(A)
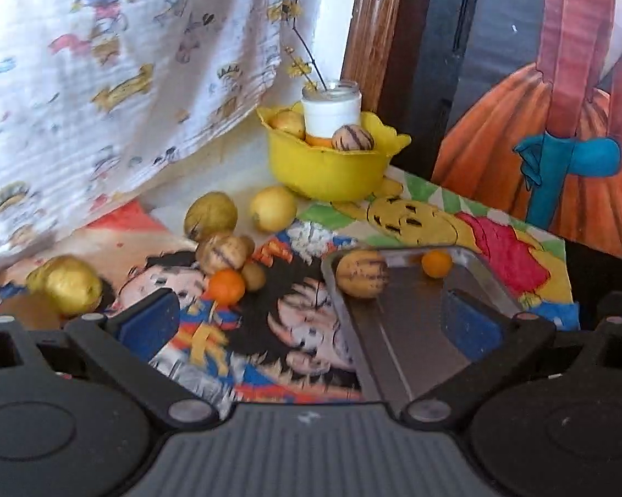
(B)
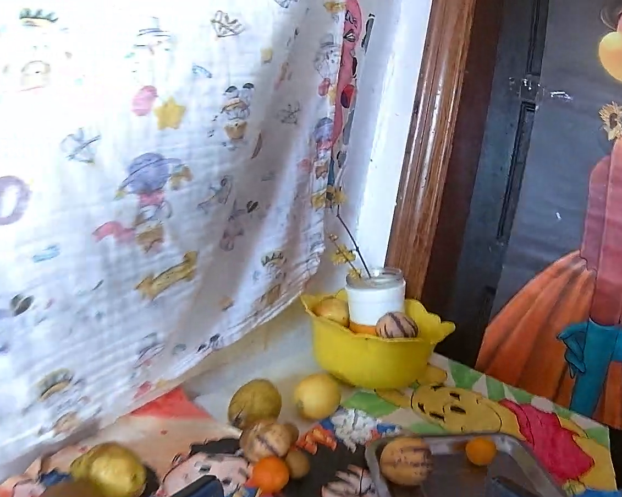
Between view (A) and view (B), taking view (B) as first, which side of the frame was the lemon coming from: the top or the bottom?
the bottom
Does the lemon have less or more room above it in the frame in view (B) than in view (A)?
more
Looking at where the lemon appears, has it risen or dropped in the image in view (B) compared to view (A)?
dropped
